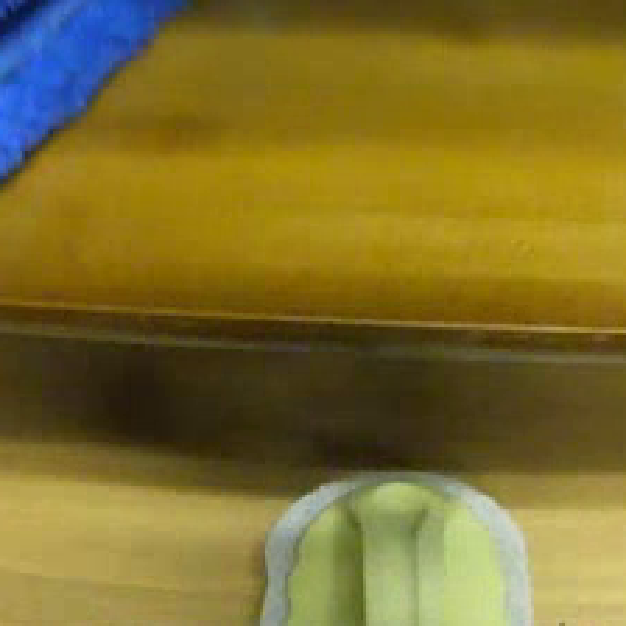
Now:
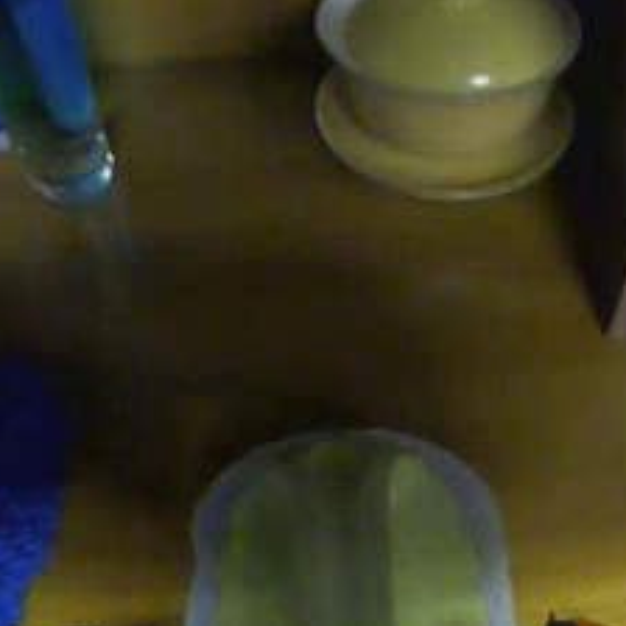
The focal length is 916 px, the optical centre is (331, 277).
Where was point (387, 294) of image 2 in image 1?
out of view
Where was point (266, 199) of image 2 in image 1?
out of view
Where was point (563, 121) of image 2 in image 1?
out of view
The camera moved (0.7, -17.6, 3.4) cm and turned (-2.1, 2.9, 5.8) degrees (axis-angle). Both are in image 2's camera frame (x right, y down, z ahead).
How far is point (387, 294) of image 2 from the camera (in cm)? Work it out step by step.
Same point in image 1: out of view, so can't triangulate
Estimated depth: about 27.7 cm
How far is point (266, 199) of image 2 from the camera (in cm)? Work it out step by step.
Same point in image 1: out of view, so can't triangulate
Estimated depth: about 30.6 cm
